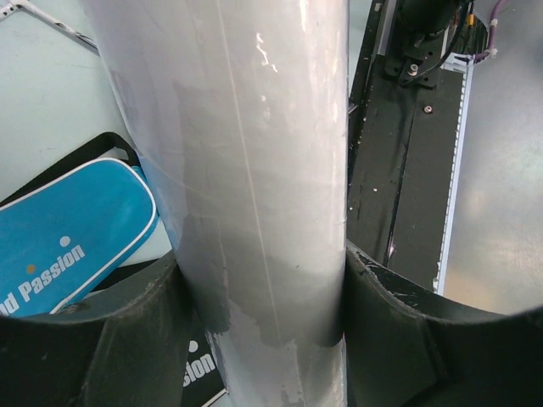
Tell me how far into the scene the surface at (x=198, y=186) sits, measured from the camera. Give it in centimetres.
8.3 cm
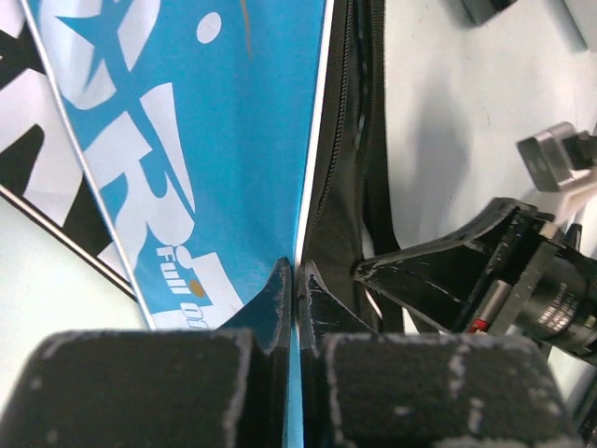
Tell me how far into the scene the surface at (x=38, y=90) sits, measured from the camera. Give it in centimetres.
24.3 cm
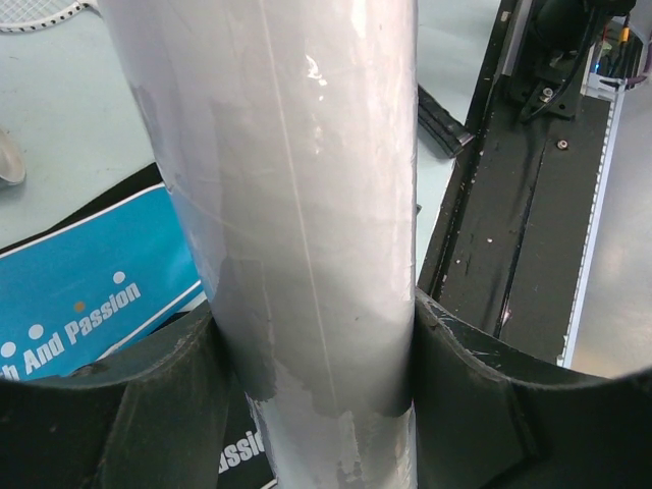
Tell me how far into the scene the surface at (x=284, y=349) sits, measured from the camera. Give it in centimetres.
9.8 cm
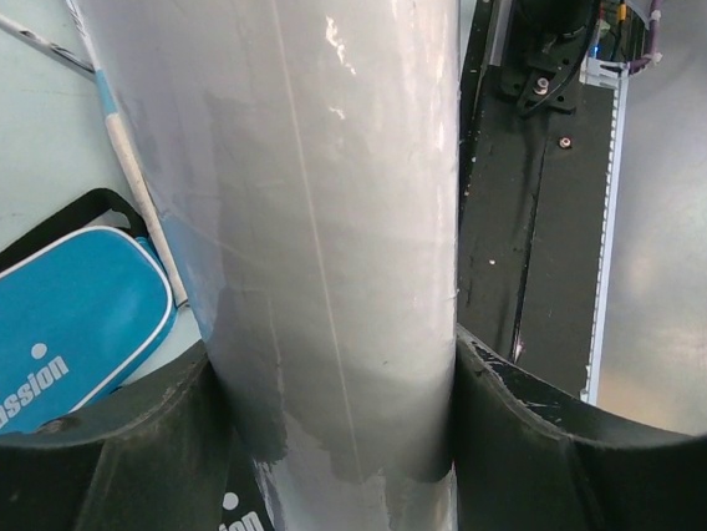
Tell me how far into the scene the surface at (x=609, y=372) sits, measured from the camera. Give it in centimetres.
37.5 cm
